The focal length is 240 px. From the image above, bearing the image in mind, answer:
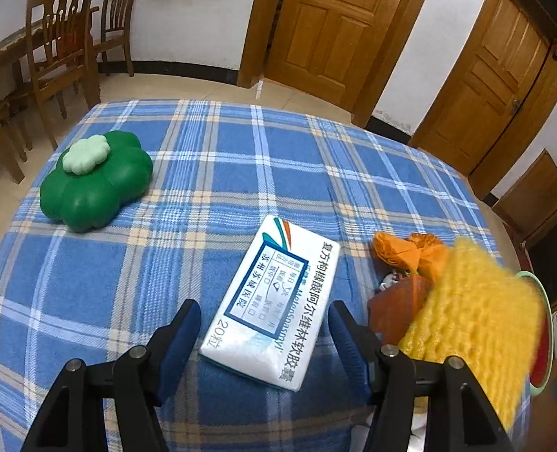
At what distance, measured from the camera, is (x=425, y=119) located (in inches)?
54.67

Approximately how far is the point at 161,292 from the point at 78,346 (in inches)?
2.47

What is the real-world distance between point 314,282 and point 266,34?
1900 mm

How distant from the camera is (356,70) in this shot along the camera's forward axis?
1.45 m

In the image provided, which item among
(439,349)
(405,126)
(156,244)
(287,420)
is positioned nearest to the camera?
(439,349)

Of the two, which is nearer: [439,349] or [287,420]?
[439,349]

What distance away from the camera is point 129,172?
139 mm

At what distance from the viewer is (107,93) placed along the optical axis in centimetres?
127.9

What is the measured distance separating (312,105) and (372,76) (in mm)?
501

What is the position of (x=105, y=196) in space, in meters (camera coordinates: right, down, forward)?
(-0.110, -0.021, 0.125)

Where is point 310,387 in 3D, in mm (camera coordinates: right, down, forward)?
(18, 87, 108)

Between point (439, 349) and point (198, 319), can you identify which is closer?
point (439, 349)

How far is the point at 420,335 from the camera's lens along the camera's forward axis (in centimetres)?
8.1

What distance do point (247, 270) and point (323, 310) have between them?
0.04 metres

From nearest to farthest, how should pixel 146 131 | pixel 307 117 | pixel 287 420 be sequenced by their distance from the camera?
pixel 287 420 → pixel 146 131 → pixel 307 117

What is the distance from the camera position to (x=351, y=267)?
0.527ft

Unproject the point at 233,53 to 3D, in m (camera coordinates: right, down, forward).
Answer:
(-0.301, -1.240, 1.382)

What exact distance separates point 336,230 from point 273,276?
7.6 centimetres

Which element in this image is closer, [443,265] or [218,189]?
[443,265]

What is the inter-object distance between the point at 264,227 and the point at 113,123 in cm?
21.4

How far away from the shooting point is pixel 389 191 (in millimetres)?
229

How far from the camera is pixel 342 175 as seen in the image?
0.22m

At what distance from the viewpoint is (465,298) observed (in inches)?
3.48
